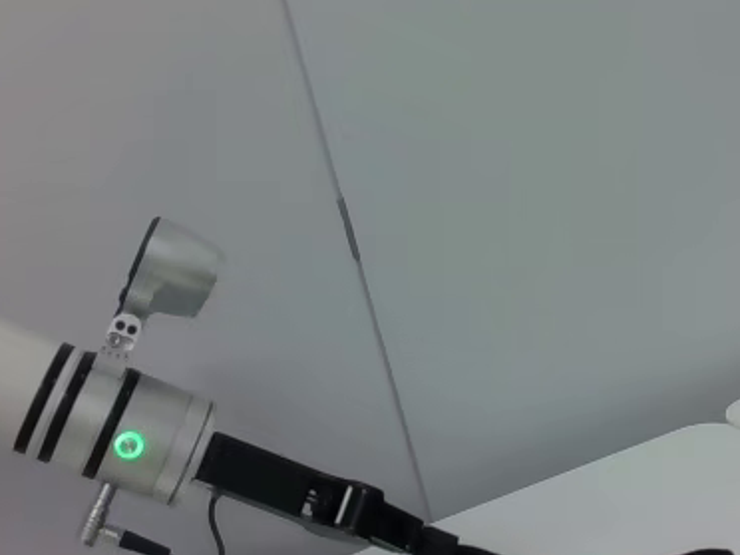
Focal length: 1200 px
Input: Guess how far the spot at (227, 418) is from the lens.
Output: 842 millimetres
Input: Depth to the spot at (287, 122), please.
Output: 803 millimetres
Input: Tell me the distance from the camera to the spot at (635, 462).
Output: 812 millimetres
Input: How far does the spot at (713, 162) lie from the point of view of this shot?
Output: 867 millimetres
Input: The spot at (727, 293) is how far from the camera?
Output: 892 millimetres
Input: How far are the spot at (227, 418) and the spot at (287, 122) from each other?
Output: 207 millimetres
